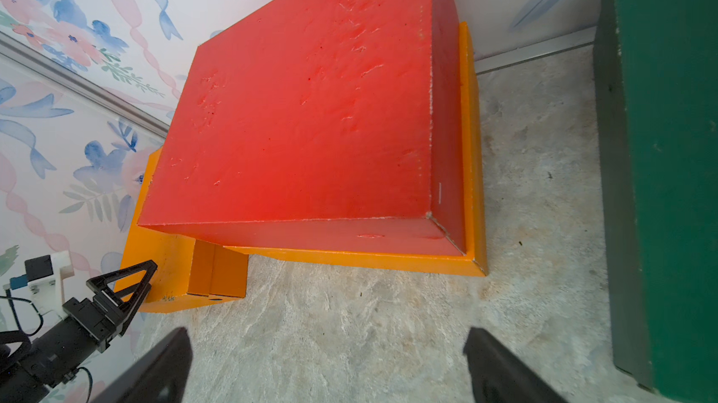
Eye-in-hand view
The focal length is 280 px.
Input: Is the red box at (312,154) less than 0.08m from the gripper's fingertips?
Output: nope
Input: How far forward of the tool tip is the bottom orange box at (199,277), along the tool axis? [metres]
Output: 0.280
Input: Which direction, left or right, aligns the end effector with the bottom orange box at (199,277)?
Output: left
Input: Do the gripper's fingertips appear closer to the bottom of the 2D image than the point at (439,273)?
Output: yep
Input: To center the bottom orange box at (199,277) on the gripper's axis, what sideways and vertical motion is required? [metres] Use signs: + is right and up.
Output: (-0.220, -0.243)
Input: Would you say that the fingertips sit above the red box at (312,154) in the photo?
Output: nope
